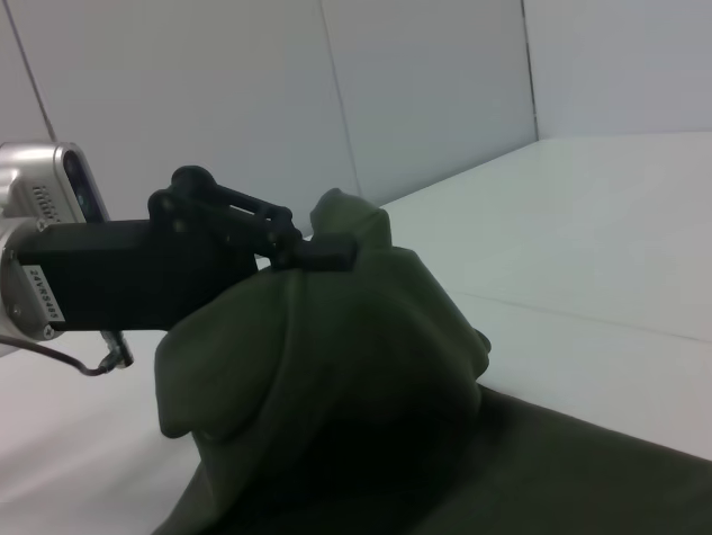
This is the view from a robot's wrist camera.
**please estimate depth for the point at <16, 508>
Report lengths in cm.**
About 44.6 cm

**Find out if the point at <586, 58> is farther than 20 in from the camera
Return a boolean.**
True

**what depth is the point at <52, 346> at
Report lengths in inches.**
About 28.9 in

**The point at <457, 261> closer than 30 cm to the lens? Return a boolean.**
False

